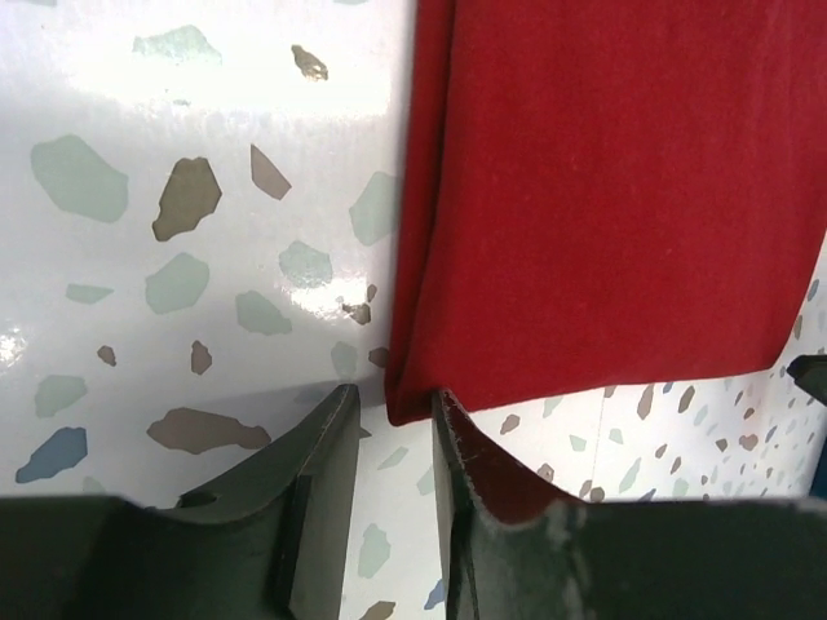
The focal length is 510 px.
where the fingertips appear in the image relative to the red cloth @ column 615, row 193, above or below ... below
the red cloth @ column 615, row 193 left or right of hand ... right
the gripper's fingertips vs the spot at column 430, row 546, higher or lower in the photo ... higher
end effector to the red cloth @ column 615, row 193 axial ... 0.07 m
